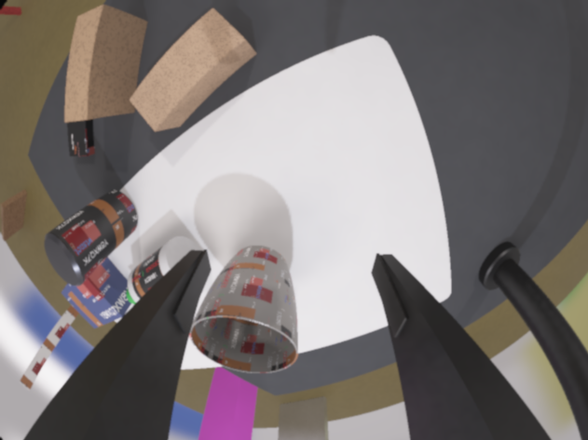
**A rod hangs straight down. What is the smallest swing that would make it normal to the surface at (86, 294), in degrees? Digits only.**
0

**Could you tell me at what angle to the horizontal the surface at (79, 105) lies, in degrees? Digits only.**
0

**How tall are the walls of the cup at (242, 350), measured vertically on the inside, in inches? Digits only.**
4.4

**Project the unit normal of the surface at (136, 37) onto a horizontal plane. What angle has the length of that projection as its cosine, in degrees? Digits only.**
0

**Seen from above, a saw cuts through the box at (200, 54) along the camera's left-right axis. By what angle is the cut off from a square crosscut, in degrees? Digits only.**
49

